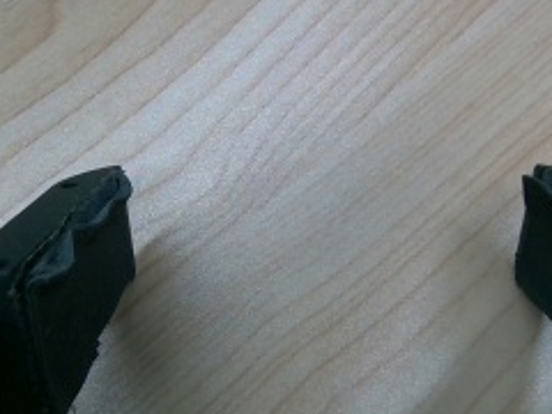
Q: In the actual world, the surface at (x=58, y=355) is how far from the surface at (x=442, y=401)? I need it in mm. Digits only.
A: 65
Q: Now find how far the surface at (x=265, y=33) is from the surface at (x=235, y=297). I need it in mm. Digits only.
A: 68
Q: If I'm looking through this camera, how far away is the surface at (x=58, y=355)? I need it in mm. Digits only.
A: 66
Q: what depth is the surface at (x=79, y=362) at
I need it in mm. Digits only.
A: 71
Q: The surface at (x=357, y=164) — depth? I need it in mm. Digits only.
A: 110
